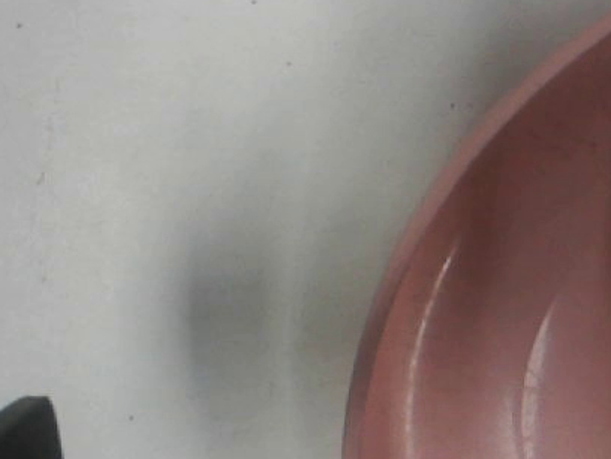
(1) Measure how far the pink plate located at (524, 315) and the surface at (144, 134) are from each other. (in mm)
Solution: 96 millimeters
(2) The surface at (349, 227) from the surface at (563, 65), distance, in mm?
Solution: 58 millimeters
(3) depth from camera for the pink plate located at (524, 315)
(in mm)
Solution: 173 millimeters
